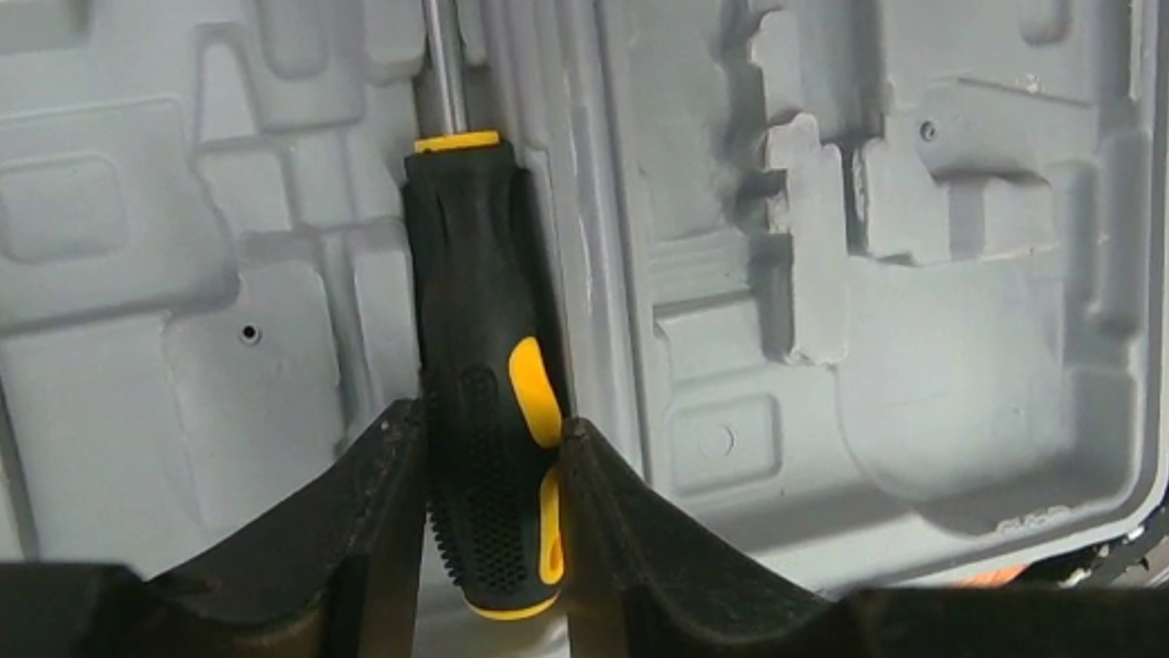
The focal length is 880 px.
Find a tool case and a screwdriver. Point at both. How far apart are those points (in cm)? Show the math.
Tool case: pixel (838, 86), depth ≈ 17.1 cm
Screwdriver: pixel (470, 212), depth ≈ 13.9 cm
Offset in the image plane ≈ 7.7 cm
Depth offset = 17.1 − 13.9 = 3.2 cm
Distance = √(offset in the image plane² + depth offset²) = √(7.7² + 3.2²) = 8.3 cm
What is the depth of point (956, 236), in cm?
17.9
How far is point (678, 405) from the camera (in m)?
0.177
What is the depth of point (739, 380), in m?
0.178
